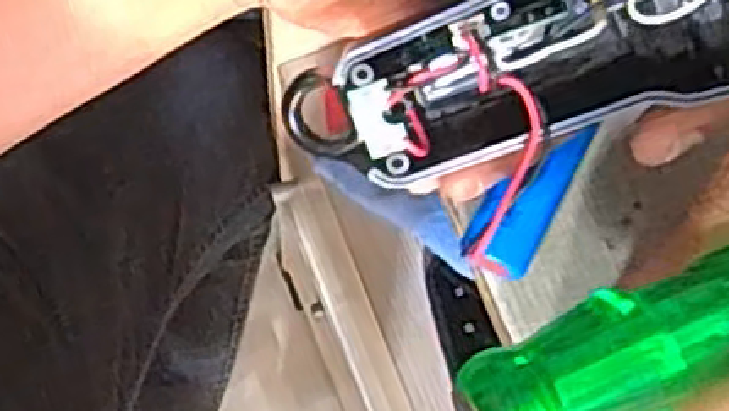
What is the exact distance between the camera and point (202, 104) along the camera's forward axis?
2.342 ft

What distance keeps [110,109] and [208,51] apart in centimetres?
7.9

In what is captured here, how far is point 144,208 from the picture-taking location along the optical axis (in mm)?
671

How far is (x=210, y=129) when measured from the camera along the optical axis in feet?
2.313

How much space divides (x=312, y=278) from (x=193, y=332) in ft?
0.472

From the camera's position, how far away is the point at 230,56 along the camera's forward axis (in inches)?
28.67

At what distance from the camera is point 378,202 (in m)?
0.573

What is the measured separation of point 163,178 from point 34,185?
82mm

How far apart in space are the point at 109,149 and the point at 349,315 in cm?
27.4

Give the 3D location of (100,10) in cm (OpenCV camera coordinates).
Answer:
(-7.8, -5.8, 31.0)

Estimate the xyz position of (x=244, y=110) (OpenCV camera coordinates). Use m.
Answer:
(-0.082, -0.064, 0.718)

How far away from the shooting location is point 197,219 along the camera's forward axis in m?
0.705

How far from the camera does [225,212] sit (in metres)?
0.724

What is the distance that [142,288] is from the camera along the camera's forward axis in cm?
67.6

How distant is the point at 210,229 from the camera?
2.345 ft

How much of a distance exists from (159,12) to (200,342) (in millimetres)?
494

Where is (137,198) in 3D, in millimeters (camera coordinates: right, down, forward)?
(-144, -4, 670)
